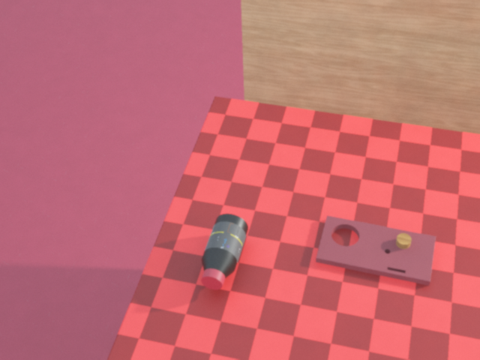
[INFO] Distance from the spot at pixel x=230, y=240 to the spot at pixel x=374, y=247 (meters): 0.206
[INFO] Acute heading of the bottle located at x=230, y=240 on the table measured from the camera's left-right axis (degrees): 75
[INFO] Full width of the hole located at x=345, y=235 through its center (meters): 0.040
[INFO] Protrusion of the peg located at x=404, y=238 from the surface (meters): 0.010
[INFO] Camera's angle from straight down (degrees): 42
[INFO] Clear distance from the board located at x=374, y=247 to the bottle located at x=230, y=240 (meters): 0.103
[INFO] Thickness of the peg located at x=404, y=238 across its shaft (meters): 0.020
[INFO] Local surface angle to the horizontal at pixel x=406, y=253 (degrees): 0
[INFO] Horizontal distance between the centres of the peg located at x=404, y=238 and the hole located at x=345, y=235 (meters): 0.082
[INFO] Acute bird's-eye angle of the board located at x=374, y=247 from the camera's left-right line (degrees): 16
